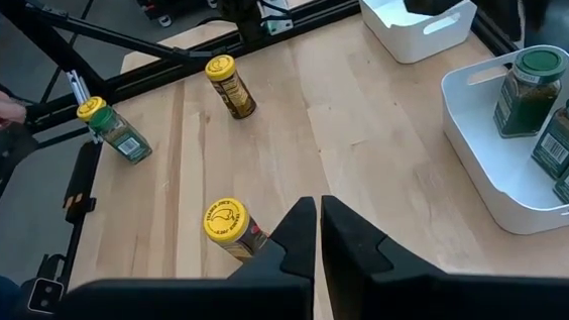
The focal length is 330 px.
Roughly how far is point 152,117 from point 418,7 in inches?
21.43

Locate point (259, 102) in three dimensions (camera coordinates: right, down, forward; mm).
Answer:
(-45, -105, 592)

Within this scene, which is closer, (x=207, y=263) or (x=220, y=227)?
(x=220, y=227)

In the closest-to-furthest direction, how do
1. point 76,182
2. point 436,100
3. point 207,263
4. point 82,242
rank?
1. point 207,263
2. point 436,100
3. point 82,242
4. point 76,182

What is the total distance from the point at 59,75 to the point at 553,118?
11.382 ft

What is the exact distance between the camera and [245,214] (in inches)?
13.70

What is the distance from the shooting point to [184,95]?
0.674 metres

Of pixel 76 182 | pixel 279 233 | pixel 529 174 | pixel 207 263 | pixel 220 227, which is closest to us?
pixel 279 233

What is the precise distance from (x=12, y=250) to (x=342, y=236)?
2368 millimetres

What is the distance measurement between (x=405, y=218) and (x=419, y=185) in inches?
1.97

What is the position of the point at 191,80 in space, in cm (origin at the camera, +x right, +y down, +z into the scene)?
(-20.1, -17.2, 69.7)

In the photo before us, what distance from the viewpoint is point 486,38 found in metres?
0.505

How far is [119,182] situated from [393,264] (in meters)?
0.614

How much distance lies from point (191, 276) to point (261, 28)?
1.578 feet

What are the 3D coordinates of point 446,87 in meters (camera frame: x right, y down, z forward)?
(0.204, -0.092, 0.407)

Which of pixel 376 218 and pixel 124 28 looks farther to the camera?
pixel 124 28

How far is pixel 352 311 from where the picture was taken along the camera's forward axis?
0.071m

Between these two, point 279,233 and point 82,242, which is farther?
point 82,242

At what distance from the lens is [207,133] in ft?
1.926

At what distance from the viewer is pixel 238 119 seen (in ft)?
1.916

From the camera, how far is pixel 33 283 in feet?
1.483

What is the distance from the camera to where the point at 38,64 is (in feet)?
9.822

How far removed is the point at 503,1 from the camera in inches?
10.94
